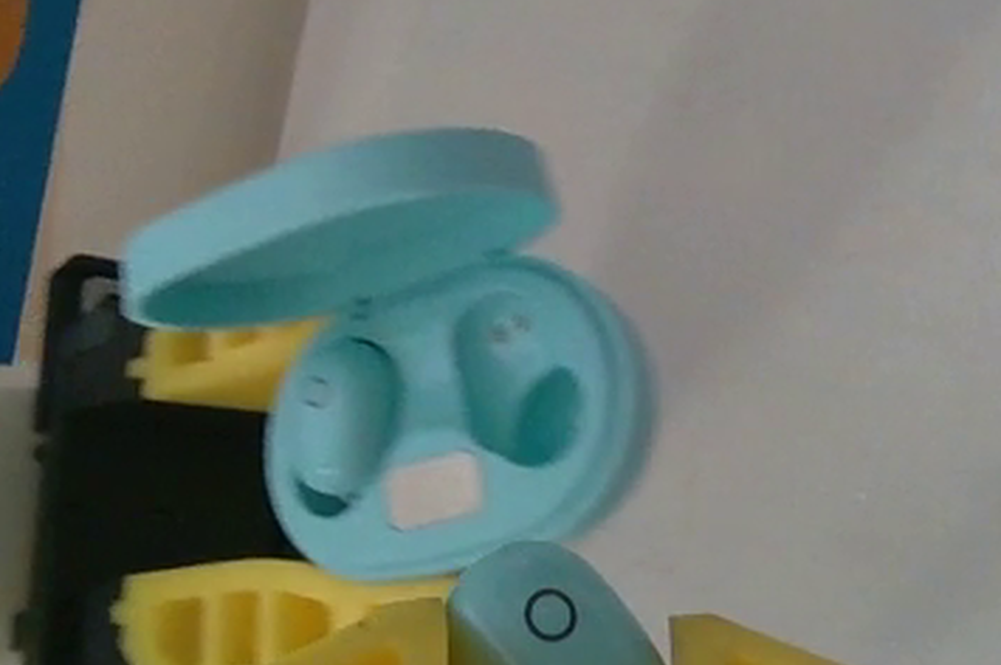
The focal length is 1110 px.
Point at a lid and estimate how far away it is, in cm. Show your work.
Location: (325, 229)
Endpoints: (124, 295), (543, 161)
Span in the image = √((543 − 124)² + (295 − 161)²) = 440 px
Actual span ≈ 5.4 cm
Depth = focal length × actual span / span in the image = 1110 × 5.4 / 440 = 13.6 cm
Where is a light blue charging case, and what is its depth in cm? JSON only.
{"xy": [463, 412], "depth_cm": 14.3}
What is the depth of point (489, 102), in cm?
59.2
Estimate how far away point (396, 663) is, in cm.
8.1
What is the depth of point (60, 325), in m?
0.211
